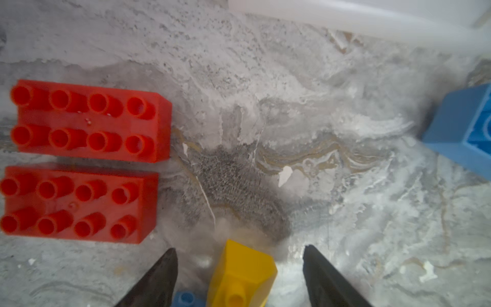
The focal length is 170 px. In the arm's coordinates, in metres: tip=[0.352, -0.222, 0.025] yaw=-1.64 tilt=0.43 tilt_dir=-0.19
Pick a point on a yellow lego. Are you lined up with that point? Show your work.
Yellow lego: pixel (244, 275)
Spot straight below the gripper: (239, 258)
Error right in the image ≈ 0.001 m
Error up in the image ≈ -0.002 m
Image right, in the arm's axes = (cos(yaw), sin(yaw)) = (cos(-1.64), sin(-1.64)) = (-0.069, -0.998)
Image up, in the arm's axes = (-sin(yaw), cos(yaw)) = (0.998, -0.069)
Move = error right × image right + error up × image up = 0.001 × (-0.069, -0.998) + (-0.002) × (0.998, -0.069) = (-0.002, -0.001) m
New position = tip + move = (0.352, -0.222) + (-0.002, -0.001) = (0.350, -0.223) m
Distance to move = √((-0.002)² + (-0.001)²) = 0.002 m
Lined up (within 0.02 m)? 0.002 < 0.02, so yes
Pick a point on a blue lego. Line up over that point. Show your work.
Blue lego: pixel (185, 296)
Spot straight below the gripper: (239, 258)
Error right in the image ≈ -0.031 m
Error up in the image ≈ -0.024 m
Image right, in the arm's axes = (cos(yaw), sin(yaw)) = (cos(-1.64), sin(-1.64)) = (-0.069, -0.998)
Image up, in the arm's axes = (-sin(yaw), cos(yaw)) = (0.998, -0.069)
Move = error right × image right + error up × image up = -0.031 × (-0.069, -0.998) + (-0.024) × (0.998, -0.069) = (-0.022, 0.033) m
New position = tip + move = (0.352, -0.222) + (-0.022, 0.033) = (0.330, -0.189) m
Distance to move = √((-0.022)² + 0.033²) = 0.040 m
Lined up to begin with (within 0.02 m)? 0.040 ≥ 0.02, so no
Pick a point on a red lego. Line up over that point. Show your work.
Red lego: pixel (92, 204)
Spot straight below the gripper: (239, 258)
Error right in the image ≈ -0.072 m
Error up in the image ≈ 0.030 m
Image right, in the arm's axes = (cos(yaw), sin(yaw)) = (cos(-1.64), sin(-1.64)) = (-0.069, -0.998)
Image up, in the arm's axes = (-sin(yaw), cos(yaw)) = (0.998, -0.069)
Move = error right × image right + error up × image up = -0.072 × (-0.069, -0.998) + 0.030 × (0.998, -0.069) = (0.035, 0.070) m
New position = tip + move = (0.352, -0.222) + (0.035, 0.070) = (0.387, -0.152) m
Distance to move = √(0.035² + 0.070²) = 0.078 m
Lined up to begin with (within 0.02 m)? 0.078 ≥ 0.02, so no
